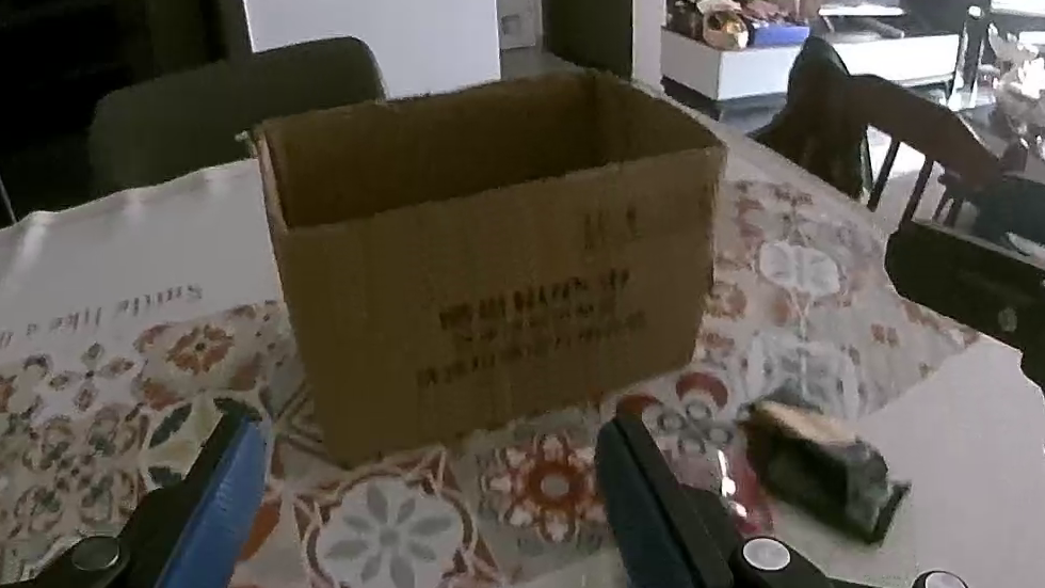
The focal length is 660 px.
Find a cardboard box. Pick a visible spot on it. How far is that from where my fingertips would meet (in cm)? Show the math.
Where the fingertips would meet: at (428, 430), depth ≈ 13.1 cm
Cardboard box: at (493, 253), depth ≈ 29.7 cm
Forward = object depth − fingertip depth = 29.7 − 13.1 = 16.6 cm
Right of the fingertips ≈ 2.9 cm
Down from the fingertips ≈ -3.7 cm
Straight-line distance = √(forward² + right² + down²) = √(16.6² + 2.9² + (-3.7)²) = 17.3 cm
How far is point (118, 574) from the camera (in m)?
0.071
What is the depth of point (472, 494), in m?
0.326
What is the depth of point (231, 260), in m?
0.550
